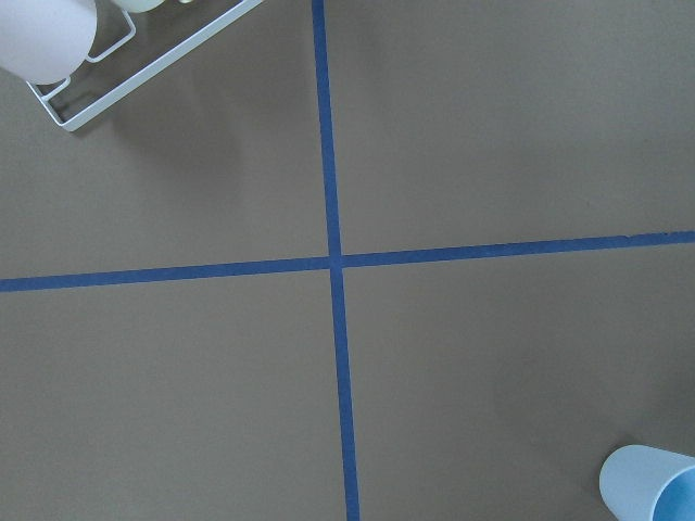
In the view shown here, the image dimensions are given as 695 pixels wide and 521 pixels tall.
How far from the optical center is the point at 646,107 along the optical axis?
16.14 inches

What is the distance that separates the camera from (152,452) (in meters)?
0.39

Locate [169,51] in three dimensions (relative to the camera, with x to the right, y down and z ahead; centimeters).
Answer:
(-14.0, -16.7, 39.8)

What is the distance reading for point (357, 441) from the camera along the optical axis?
0.39 m

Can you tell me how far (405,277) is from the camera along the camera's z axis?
398mm

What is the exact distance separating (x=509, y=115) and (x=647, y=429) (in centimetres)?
26.9

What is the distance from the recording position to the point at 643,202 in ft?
1.32

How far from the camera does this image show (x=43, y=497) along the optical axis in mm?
383

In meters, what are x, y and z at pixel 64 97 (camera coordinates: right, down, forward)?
(-0.227, -0.133, 0.403)

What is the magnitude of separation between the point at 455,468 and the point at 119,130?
37.4 centimetres

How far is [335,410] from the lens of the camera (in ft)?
1.28

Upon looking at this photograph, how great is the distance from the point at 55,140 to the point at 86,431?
23.0cm

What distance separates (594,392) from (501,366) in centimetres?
7.5

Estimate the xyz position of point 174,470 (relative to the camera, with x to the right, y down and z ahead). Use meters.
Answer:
(-0.133, 0.158, 0.385)

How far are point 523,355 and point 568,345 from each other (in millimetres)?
36

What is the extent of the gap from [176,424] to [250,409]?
0.189 ft

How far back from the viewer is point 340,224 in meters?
0.40

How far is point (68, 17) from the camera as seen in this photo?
0.30m
